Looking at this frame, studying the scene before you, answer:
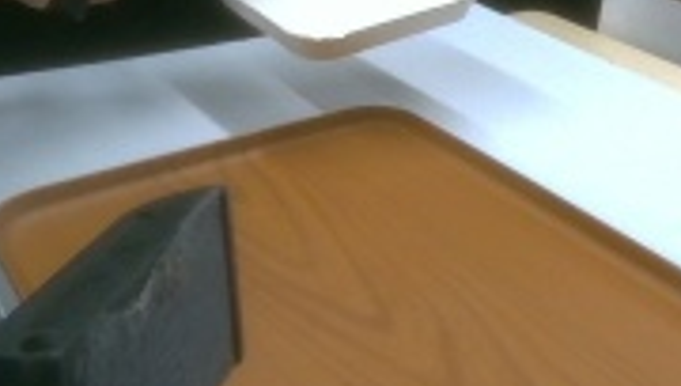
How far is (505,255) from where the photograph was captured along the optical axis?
426 mm

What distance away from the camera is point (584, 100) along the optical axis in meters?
0.60

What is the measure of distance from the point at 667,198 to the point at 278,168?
0.24m

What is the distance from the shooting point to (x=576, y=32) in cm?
88.8

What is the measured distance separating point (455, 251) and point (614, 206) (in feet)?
0.37

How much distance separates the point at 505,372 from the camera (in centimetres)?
34.9

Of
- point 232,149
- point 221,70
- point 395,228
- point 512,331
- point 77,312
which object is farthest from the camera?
point 221,70

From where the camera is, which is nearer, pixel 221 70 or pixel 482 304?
pixel 482 304

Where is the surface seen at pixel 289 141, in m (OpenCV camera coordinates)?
(-0.030, -0.033, 0.538)

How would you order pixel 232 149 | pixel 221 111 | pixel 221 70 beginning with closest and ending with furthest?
pixel 232 149 → pixel 221 111 → pixel 221 70

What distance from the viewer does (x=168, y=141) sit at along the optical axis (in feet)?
1.80

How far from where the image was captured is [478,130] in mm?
562

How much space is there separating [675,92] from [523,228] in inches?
10.12

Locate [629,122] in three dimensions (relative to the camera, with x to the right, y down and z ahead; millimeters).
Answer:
(210, -51, 573)

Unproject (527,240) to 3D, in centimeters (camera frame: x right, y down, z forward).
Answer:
(10.2, 2.6, 43.8)

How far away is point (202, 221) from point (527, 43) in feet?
2.16

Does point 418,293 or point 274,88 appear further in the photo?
point 274,88

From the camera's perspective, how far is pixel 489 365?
1.157 ft

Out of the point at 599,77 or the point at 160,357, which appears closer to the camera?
the point at 160,357

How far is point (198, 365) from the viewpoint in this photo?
0.09m

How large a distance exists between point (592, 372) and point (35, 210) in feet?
1.00

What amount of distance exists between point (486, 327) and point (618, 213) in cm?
14.0

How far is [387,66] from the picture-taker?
2.165 feet
